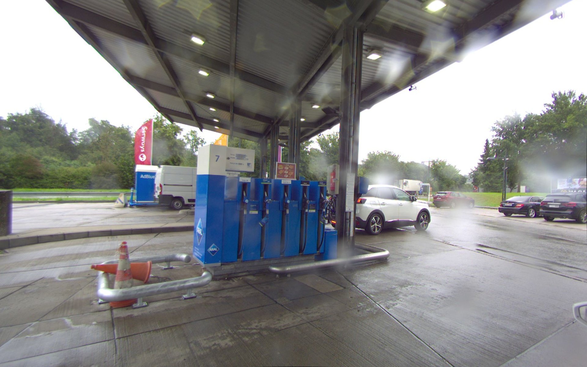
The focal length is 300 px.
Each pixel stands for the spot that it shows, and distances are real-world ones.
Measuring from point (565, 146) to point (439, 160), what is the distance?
36573 mm

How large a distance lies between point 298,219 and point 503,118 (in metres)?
56.1

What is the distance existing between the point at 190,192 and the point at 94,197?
21.9 m

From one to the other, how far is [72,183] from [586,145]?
66117mm

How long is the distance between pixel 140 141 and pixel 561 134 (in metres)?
57.5

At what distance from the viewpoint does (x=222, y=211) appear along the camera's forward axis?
186 inches

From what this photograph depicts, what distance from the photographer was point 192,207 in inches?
177

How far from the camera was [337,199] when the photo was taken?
6447mm

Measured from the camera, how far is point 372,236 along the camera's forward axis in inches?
349

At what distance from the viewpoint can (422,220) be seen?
11.1 meters

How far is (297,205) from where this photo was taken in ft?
18.0

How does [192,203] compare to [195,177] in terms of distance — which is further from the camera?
[195,177]

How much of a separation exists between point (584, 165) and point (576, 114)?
11241mm

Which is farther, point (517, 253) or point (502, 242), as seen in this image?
point (502, 242)

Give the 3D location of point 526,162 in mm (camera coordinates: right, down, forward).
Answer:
(36522, -3469, 47542)

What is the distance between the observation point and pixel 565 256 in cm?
681

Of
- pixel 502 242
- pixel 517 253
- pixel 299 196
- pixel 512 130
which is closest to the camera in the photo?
pixel 299 196

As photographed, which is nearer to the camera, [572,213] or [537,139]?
[572,213]

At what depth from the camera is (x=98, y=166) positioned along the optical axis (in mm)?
37704

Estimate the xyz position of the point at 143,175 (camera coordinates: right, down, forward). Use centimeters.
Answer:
(-945, -61, 1871)

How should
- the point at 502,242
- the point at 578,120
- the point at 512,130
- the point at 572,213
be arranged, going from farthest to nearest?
the point at 512,130, the point at 578,120, the point at 572,213, the point at 502,242

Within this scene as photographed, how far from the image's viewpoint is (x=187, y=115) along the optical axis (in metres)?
20.5

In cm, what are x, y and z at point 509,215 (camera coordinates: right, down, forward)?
(1402, 187, 1975)
